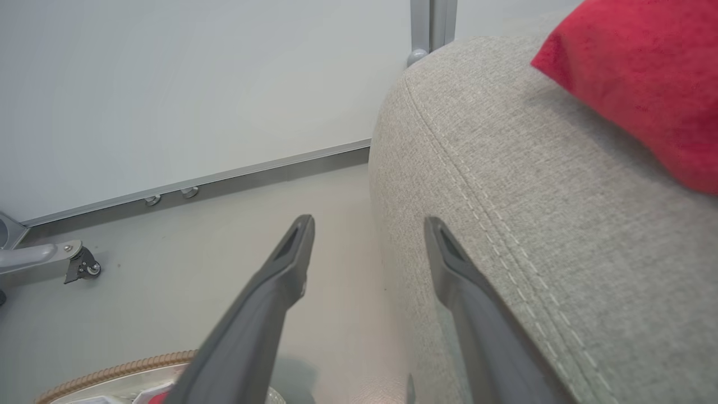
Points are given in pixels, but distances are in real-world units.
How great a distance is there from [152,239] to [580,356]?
0.74 metres

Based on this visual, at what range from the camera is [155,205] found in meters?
0.68

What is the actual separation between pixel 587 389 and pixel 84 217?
3.277 feet

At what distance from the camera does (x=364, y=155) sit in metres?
0.67

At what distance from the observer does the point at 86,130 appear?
47.5 centimetres

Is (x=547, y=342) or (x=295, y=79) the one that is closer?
(x=547, y=342)

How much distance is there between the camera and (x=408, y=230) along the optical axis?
171mm

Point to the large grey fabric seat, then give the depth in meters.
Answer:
[533,197], 0.114 meters

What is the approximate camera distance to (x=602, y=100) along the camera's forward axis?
103 millimetres

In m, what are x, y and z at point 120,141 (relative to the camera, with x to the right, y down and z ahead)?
(-0.446, -0.114, 0.501)

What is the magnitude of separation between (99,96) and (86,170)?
186 millimetres

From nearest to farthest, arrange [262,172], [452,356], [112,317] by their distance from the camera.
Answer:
[452,356] → [112,317] → [262,172]

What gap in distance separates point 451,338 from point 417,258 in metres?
0.05

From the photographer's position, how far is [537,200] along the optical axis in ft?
0.37

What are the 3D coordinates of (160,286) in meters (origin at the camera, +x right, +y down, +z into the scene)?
(-0.377, 0.161, 0.516)

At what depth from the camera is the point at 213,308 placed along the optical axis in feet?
1.53

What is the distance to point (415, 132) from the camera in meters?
0.18

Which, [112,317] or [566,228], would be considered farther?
[112,317]
